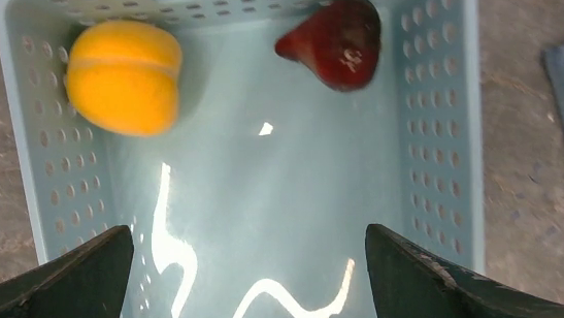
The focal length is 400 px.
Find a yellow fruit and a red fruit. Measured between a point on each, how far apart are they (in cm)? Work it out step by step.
Yellow fruit: at (124, 68), depth ≈ 19.8 cm
Red fruit: at (336, 42), depth ≈ 20.7 cm
Difference in the image plane ≈ 10.8 cm
Depth difference = 20.7 - 19.8 = 0.9 cm
Straight-line distance = √(difference in the image plane² + depth difference²) = √(10.8² + 0.9²) = 10.8 cm
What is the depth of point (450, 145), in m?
0.194
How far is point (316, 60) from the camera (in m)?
0.216
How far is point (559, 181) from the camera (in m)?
0.262
